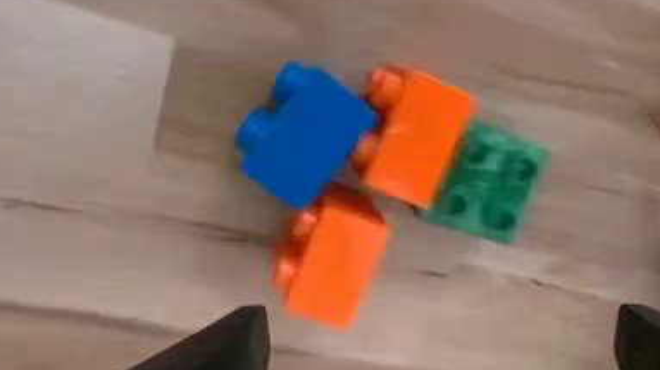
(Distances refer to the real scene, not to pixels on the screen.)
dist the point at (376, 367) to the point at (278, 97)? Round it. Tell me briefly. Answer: Looks like 11 cm.
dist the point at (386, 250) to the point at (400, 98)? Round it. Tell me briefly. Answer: Looks like 6 cm.
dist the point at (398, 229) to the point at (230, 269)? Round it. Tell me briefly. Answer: Looks like 6 cm.
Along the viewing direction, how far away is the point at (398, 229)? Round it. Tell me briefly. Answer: Roughly 19 cm.
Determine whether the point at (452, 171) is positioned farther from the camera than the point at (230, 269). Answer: No.
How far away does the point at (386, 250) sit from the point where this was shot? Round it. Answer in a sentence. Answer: It's about 19 cm away.
